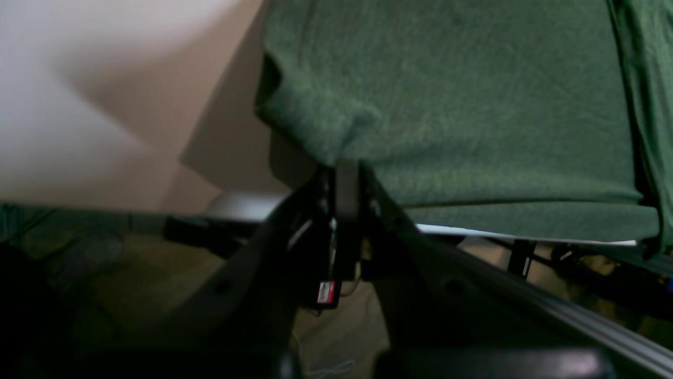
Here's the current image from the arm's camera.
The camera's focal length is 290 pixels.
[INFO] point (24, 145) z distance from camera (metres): 0.110
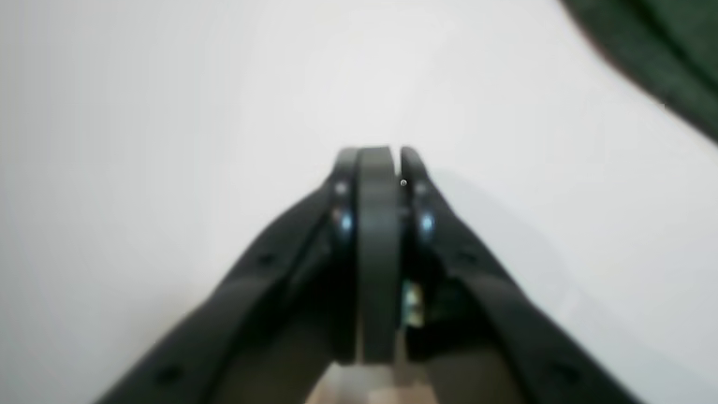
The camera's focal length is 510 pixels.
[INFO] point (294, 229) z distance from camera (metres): 0.094
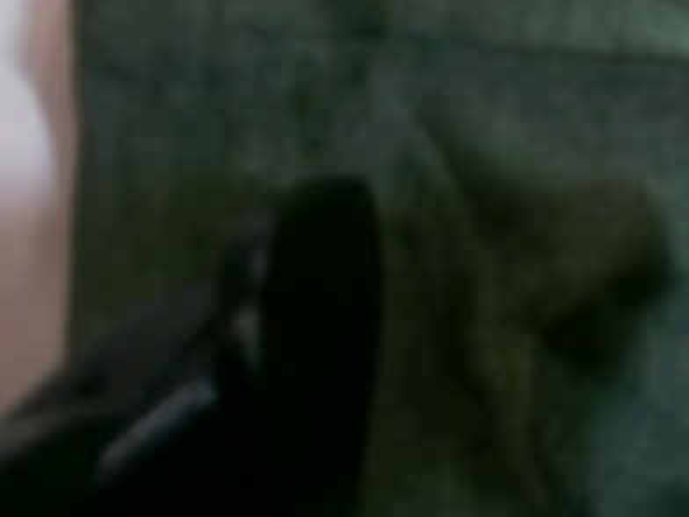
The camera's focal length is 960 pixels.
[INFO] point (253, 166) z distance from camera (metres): 0.128
